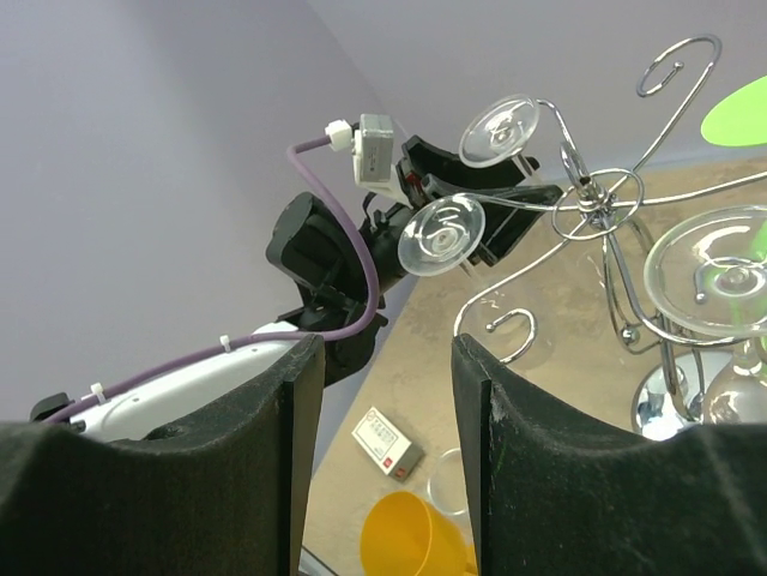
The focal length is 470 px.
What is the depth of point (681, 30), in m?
0.57
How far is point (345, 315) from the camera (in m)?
0.41
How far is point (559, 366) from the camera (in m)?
0.61
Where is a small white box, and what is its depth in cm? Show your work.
Pixel: (390, 449)
Opposite edges: (372, 460), (399, 431)
Size in the image = √((399 − 372)² + (460 − 431)²) = 40 px
Actual size ≈ 5.7 cm
Depth = focal length × actual size ÷ size in the image = 470 × 5.7 ÷ 40 = 67.0 cm
